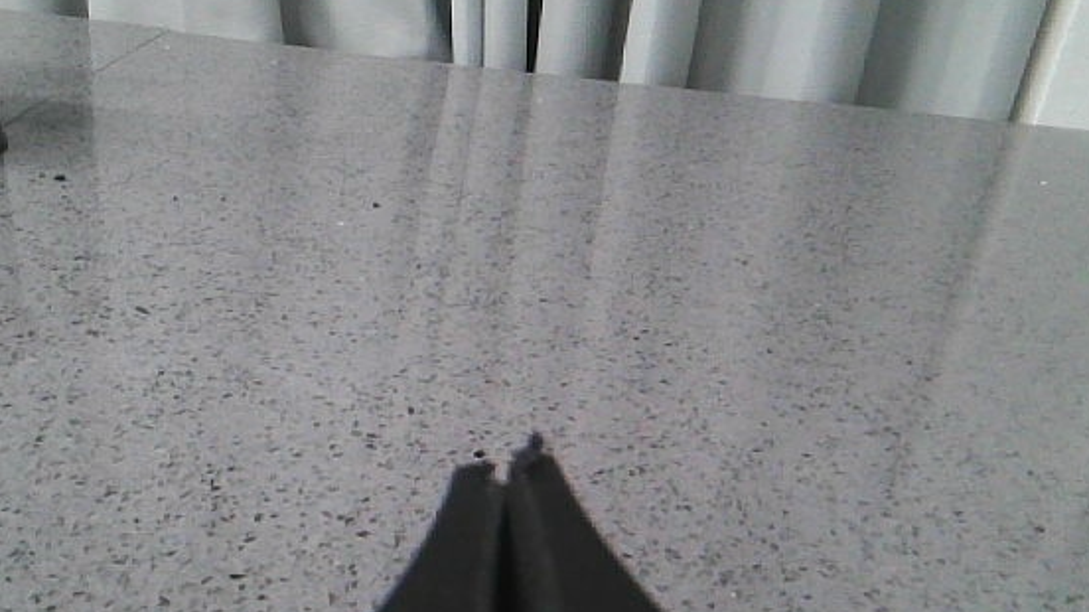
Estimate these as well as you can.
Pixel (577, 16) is 3.2 cm above the tabletop.
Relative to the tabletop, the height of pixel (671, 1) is 5.0 cm.
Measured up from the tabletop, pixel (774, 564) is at 0.0 cm.
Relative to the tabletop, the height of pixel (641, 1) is 4.8 cm.
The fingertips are 7.9 cm off the tabletop.
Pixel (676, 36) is 2.7 cm above the tabletop.
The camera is 15.8 cm above the tabletop.
